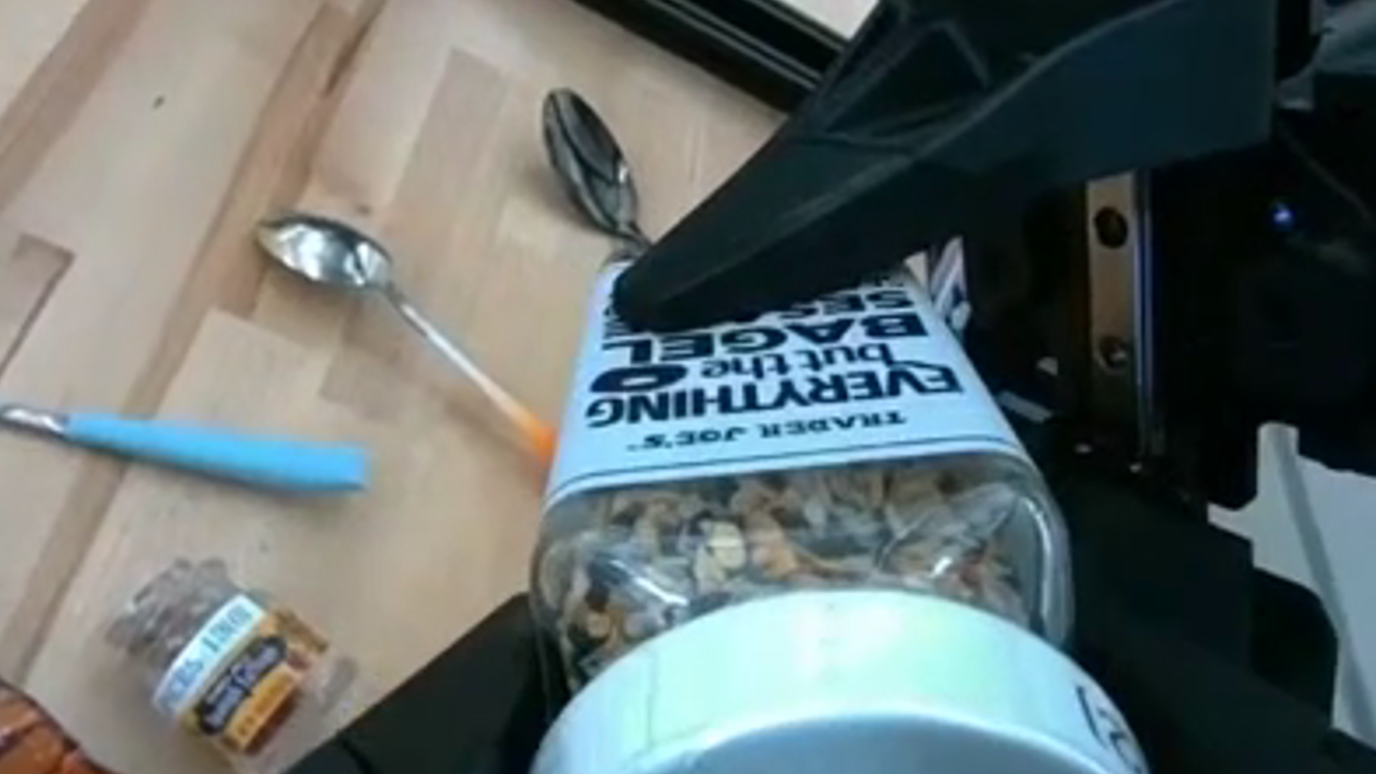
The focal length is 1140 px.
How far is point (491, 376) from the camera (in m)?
0.434
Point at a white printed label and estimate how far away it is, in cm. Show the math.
Position in the image: (824, 387)
Opposite edges: (575, 385), (958, 348)
Size in the image = sqrt((958 - 575)^2 + (385 - 348)^2) = 385 px
True size ≈ 3.7 cm
Distance = focal length * true size / size in the image = 1140 * 3.7 / 385 = 11.0 cm
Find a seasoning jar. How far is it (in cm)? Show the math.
Position in the image: (246, 674)
Opposite edges: (184, 727), (273, 601)
Size in the image = sqrt((273 - 184)^2 + (727 - 601)^2) = 154 px
True size ≈ 3.8 cm
Distance = focal length * true size / size in the image = 1140 * 3.8 / 154 = 28.1 cm
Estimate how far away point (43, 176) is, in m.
0.382
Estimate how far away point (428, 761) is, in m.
0.071
